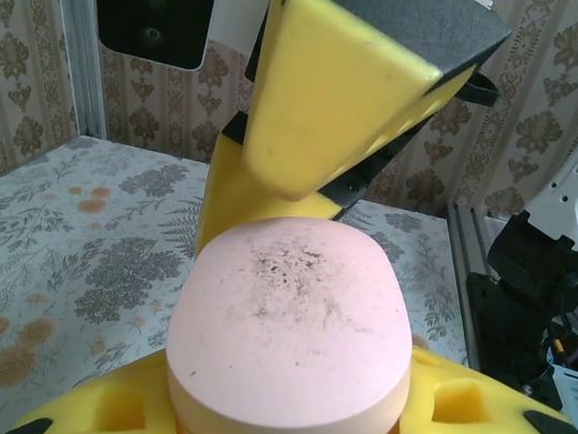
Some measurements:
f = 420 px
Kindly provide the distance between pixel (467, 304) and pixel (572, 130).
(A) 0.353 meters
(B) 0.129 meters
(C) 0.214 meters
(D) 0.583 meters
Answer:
(A) 0.353 meters
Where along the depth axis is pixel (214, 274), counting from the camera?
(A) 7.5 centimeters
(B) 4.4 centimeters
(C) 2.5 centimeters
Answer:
(A) 7.5 centimeters
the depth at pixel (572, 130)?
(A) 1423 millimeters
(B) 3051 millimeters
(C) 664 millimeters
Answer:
(C) 664 millimeters
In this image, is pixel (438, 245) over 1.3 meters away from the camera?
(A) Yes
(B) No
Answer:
(B) No
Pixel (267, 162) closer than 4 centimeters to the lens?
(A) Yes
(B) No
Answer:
(B) No
